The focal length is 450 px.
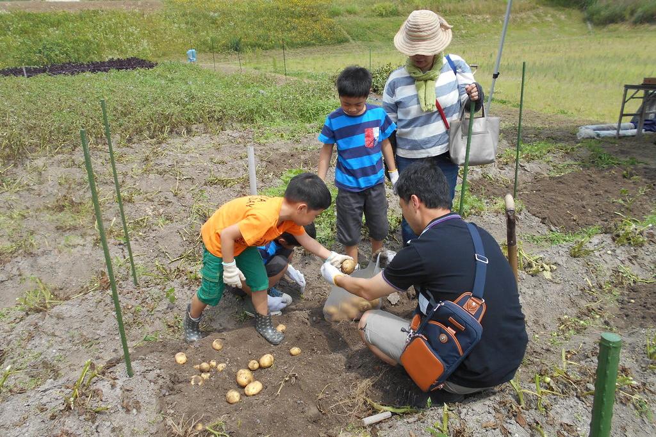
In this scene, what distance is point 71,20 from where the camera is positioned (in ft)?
70.8

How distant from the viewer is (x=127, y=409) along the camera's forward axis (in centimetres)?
233

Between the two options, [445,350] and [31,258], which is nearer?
[445,350]

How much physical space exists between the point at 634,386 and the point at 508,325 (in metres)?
0.79

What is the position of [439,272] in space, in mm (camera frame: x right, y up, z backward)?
(517, -252, -2102)

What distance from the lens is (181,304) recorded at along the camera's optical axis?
3402 millimetres

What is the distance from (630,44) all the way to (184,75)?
17.9 meters

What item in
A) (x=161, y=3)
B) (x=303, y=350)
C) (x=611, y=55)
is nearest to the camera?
(x=303, y=350)

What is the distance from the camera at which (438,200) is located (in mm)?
2273

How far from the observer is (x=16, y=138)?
5.41 m

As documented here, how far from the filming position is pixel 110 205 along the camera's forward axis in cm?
453

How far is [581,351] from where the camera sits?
266 cm

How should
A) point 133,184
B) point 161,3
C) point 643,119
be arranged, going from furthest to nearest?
point 161,3, point 643,119, point 133,184

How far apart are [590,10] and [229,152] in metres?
31.0

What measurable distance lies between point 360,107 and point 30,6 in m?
26.7

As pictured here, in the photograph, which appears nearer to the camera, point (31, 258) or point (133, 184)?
point (31, 258)

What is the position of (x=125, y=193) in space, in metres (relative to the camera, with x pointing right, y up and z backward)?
(-2.12, 0.26, -4.73)

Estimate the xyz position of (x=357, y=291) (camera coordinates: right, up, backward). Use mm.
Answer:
(161, -405, -2494)

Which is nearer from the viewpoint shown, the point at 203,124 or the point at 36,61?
the point at 203,124

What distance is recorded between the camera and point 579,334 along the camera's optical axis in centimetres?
302

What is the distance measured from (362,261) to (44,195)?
3464 mm

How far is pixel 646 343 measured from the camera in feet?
8.48

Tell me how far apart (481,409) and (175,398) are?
1.59m
